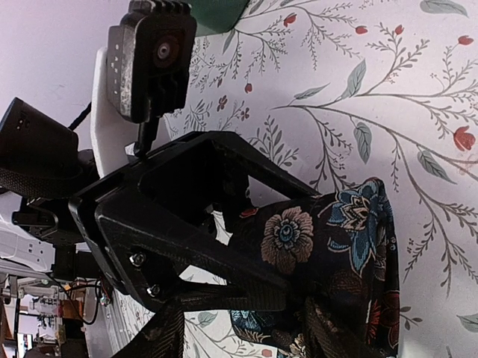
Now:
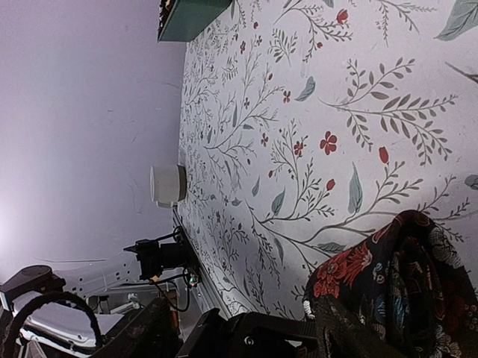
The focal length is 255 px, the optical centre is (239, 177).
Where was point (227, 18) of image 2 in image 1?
[218, 46]
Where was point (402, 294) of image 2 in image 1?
on the gripper
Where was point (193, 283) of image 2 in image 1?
[103, 302]
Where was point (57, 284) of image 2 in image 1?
out of view
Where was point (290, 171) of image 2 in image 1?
hidden
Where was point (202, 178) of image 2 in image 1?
hidden
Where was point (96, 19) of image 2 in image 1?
out of view
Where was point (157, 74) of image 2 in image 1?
hidden
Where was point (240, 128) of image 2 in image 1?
hidden
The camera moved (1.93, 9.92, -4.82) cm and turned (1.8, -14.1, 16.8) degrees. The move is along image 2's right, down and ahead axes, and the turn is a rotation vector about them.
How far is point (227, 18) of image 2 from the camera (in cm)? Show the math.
In image 1: (218, 46)
Lens distortion: too large to triangulate
Depth by eye: about 34.6 cm
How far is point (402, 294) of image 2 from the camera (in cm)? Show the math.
In image 1: it moves with the camera, so can't triangulate
Depth by eye: about 7.9 cm
